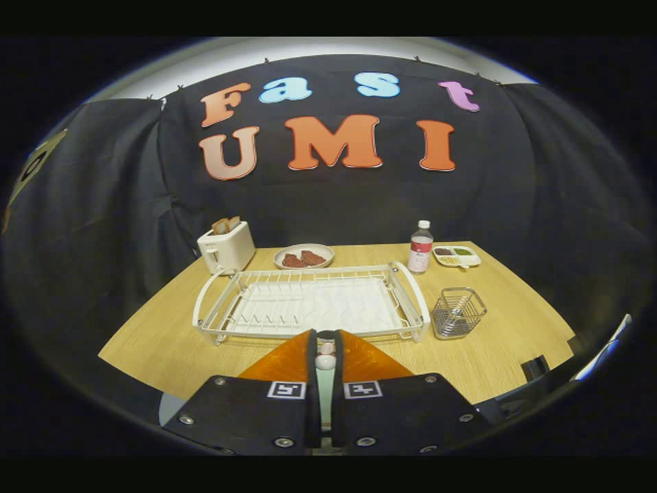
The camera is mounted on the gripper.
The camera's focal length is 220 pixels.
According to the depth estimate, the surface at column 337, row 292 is fifty-seven centimetres from the camera.
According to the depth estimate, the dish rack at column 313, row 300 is fifty-four centimetres from the camera.
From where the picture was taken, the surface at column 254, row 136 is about seventy-three centimetres away.
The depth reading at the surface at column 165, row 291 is fifty-nine centimetres.
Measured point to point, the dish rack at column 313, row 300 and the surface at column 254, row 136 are seventy-two centimetres apart.
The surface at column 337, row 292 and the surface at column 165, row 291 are fifty-seven centimetres apart.
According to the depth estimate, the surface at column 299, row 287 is sixty centimetres from the camera.
